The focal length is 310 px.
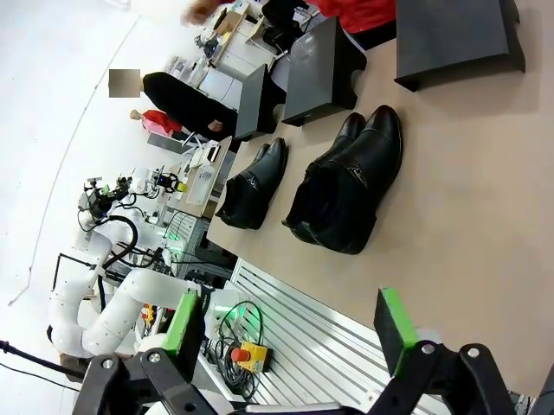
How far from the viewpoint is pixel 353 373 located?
565 mm

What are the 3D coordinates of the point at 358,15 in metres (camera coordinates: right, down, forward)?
(0.232, -0.569, 0.747)

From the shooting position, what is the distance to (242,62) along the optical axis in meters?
3.720

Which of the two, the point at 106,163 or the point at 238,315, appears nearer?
the point at 238,315

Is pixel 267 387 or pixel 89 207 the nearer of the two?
pixel 267 387

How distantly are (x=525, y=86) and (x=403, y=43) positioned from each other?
8.60 inches

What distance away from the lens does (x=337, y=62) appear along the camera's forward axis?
0.623 meters

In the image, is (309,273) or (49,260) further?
(49,260)

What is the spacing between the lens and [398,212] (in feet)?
1.479

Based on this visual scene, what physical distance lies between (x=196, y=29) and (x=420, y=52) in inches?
194.11

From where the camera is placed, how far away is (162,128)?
4.165 metres

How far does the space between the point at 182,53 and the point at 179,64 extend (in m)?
0.215

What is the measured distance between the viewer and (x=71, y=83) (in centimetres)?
345.8

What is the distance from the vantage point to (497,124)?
33.4 cm

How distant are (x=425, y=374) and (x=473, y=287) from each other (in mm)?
277

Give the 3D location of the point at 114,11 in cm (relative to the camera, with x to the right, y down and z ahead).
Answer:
(-250.0, -310.2, 360.1)

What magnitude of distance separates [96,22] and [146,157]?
2339 millimetres

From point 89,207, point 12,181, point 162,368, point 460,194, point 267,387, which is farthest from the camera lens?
point 12,181

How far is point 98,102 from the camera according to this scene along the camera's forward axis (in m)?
3.678

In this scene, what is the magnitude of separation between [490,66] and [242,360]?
86.3cm

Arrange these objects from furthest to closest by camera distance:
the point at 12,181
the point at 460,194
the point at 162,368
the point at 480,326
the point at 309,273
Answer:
1. the point at 12,181
2. the point at 309,273
3. the point at 460,194
4. the point at 480,326
5. the point at 162,368

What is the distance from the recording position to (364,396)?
512 millimetres

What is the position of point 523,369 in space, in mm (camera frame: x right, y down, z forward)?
(247, 157, 214)
